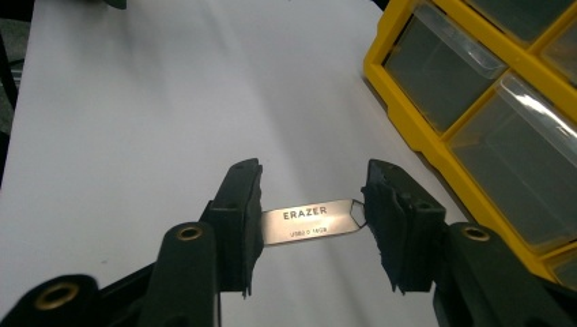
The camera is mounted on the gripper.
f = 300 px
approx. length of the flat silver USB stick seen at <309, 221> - 28mm
